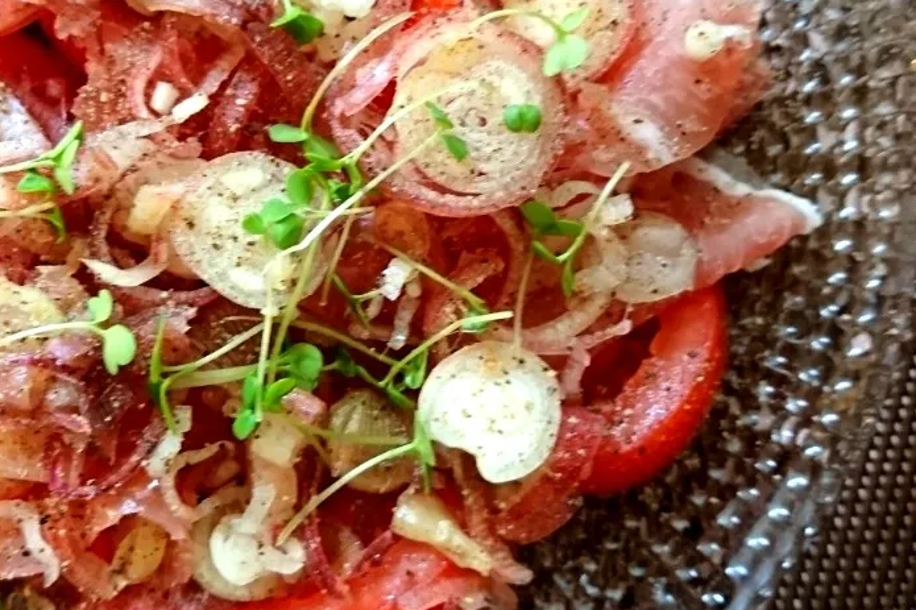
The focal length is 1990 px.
To fit around the pale onion-like slice at [473, 115], the fingers should spread 0.030 m.
In camera coordinates, the pale onion-like slice at [473, 115] has a depth of 0.347 m.
